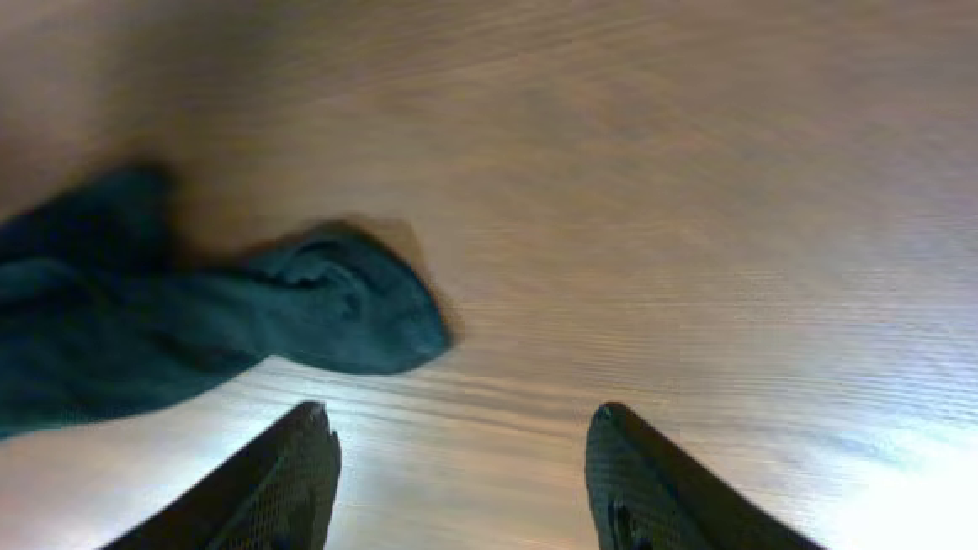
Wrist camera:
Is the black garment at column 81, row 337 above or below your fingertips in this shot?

In the shot, the black garment at column 81, row 337 is above the fingertips.

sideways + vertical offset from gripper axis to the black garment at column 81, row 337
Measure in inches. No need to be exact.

It's 10 inches left and 4 inches down in the gripper's frame.

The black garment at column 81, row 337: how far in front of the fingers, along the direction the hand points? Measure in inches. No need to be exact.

Looks like 9 inches.

